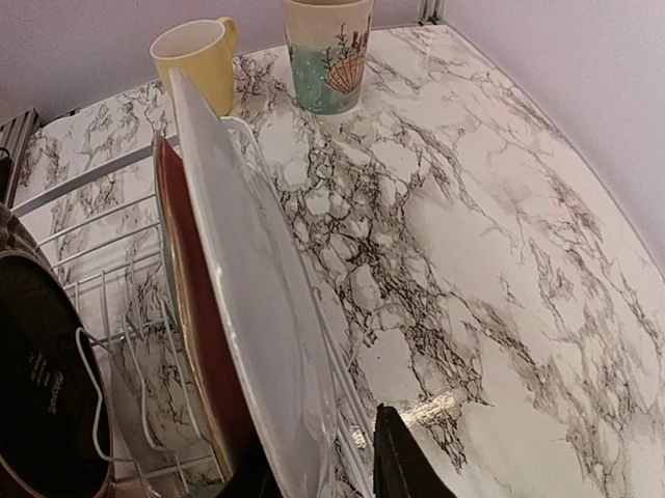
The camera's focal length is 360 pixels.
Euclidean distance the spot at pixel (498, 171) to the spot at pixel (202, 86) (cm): 32.1
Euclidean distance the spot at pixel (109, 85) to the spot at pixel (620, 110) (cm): 72.9
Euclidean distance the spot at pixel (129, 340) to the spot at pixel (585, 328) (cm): 40.0
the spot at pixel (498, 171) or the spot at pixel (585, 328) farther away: spot at pixel (498, 171)
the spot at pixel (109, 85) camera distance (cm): 47.2
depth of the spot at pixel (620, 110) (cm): 30.1
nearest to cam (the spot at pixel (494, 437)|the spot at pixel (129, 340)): spot at pixel (494, 437)
